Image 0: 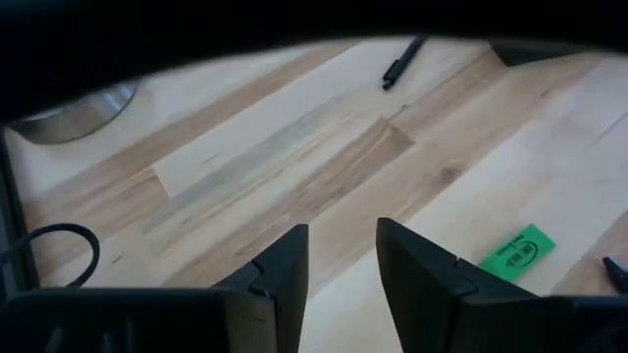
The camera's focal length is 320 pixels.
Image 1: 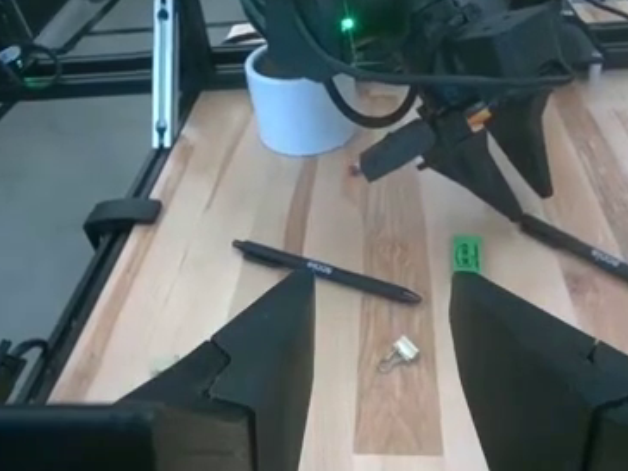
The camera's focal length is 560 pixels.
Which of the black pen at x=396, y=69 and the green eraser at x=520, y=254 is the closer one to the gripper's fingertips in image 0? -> The green eraser
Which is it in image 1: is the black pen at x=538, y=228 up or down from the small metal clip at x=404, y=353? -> Up
